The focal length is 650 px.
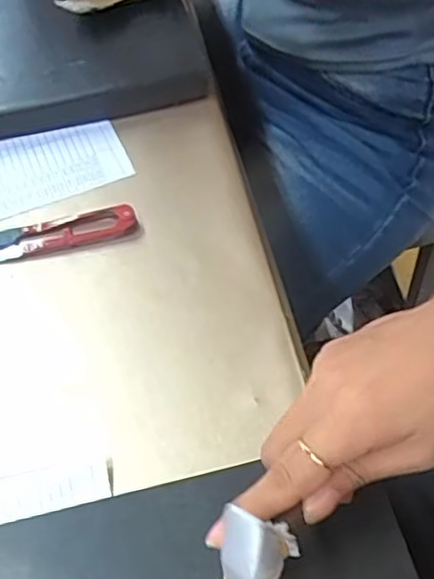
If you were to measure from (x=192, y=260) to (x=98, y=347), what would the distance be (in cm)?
9.0

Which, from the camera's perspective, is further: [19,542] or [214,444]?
[214,444]

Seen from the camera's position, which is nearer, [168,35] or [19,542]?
[19,542]

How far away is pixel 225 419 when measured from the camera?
1.219 ft

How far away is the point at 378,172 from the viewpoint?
65.5 cm

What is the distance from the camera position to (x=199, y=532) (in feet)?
1.011

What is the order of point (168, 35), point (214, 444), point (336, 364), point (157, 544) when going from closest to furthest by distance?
point (336, 364) < point (157, 544) < point (214, 444) < point (168, 35)

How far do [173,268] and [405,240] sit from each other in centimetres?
33.6

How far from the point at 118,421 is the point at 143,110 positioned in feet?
0.888

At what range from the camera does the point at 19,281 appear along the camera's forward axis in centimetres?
45.5

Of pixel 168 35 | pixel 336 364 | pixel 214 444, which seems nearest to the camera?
pixel 336 364

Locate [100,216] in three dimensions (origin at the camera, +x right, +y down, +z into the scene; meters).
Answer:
(-0.080, -0.046, 0.476)

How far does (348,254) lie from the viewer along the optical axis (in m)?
0.658

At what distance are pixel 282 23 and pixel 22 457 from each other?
473 millimetres

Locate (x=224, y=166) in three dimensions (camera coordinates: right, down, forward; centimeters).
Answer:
(0.6, -8.6, 51.5)

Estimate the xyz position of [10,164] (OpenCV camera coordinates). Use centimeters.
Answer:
(-15.5, -8.8, 53.3)

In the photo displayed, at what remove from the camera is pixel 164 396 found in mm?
385

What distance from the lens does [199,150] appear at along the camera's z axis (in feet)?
1.736

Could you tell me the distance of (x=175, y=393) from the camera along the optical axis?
0.385m

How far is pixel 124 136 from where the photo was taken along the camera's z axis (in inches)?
21.32

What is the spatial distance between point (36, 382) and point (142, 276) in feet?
0.326

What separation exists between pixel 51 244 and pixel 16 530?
0.210m

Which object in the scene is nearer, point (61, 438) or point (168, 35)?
point (61, 438)
